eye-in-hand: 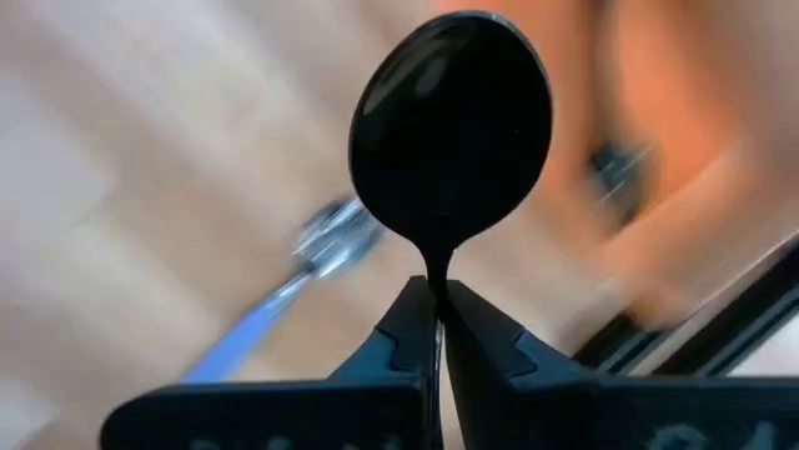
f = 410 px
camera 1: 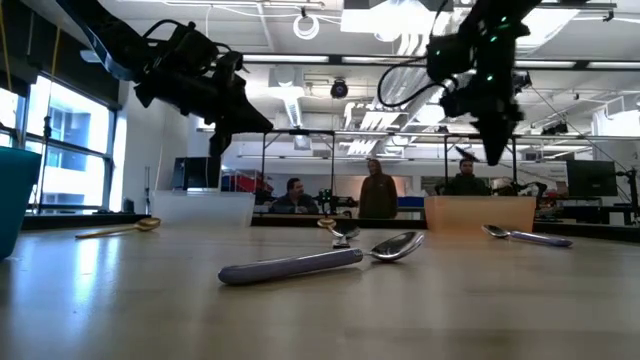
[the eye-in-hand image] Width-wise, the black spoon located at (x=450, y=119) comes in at 43 millimeters.
